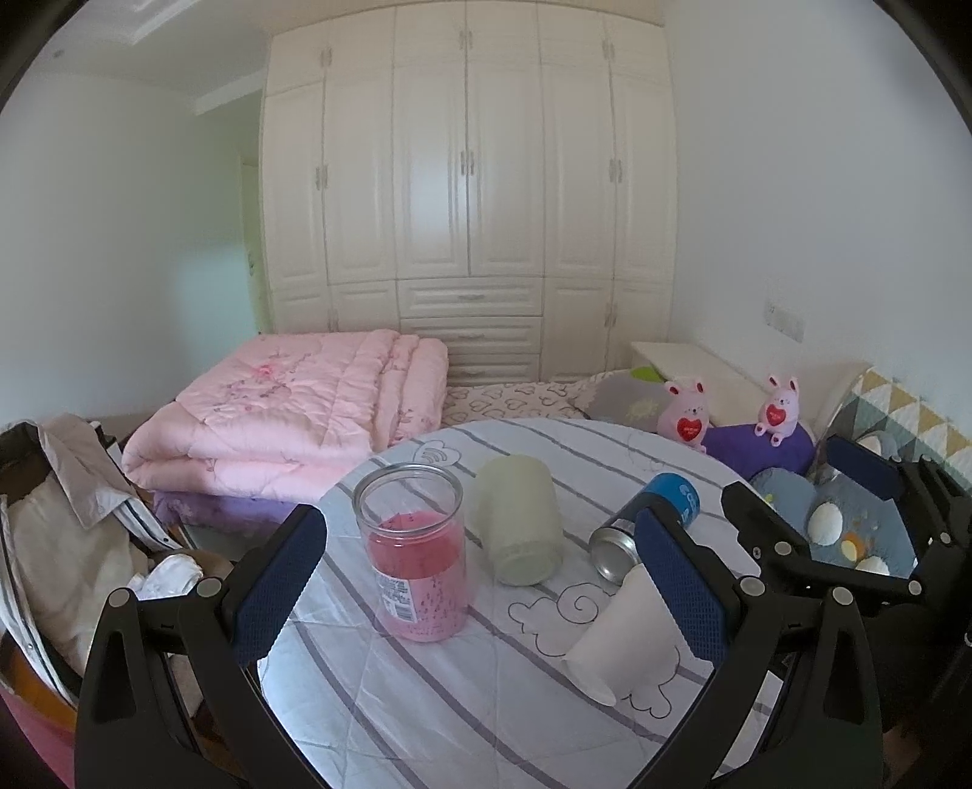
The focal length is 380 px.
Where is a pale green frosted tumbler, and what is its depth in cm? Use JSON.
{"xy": [514, 516], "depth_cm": 29.5}
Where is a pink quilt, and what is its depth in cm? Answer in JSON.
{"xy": [291, 412], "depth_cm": 91.1}
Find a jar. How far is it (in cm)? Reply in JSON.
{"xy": [410, 587], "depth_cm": 21.2}
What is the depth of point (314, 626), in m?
0.244
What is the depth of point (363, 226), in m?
1.771
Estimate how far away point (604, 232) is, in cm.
179.5
